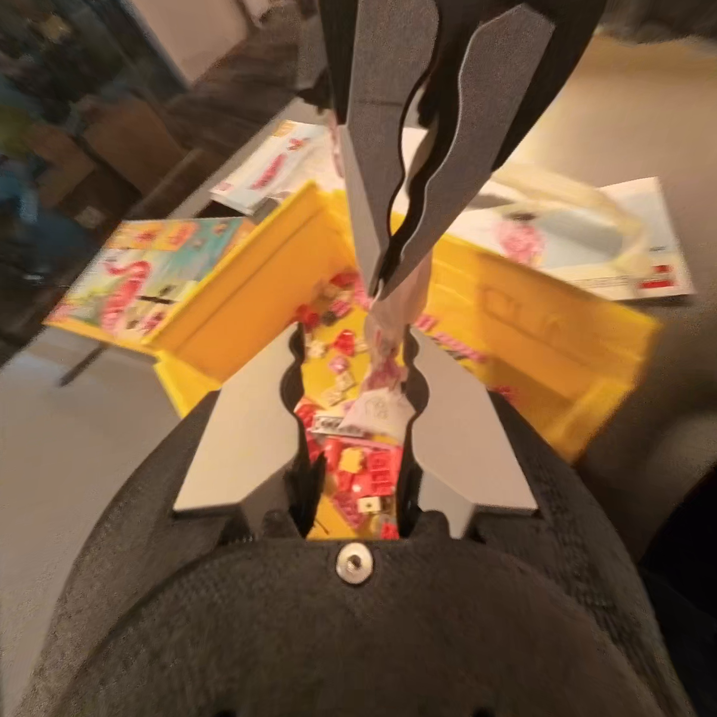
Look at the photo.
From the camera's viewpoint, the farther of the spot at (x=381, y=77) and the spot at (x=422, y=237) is the spot at (x=422, y=237).
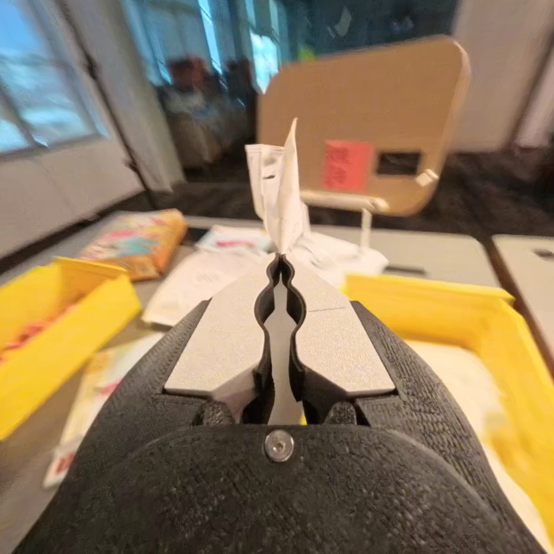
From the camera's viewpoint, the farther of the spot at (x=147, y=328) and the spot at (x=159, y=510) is the spot at (x=147, y=328).
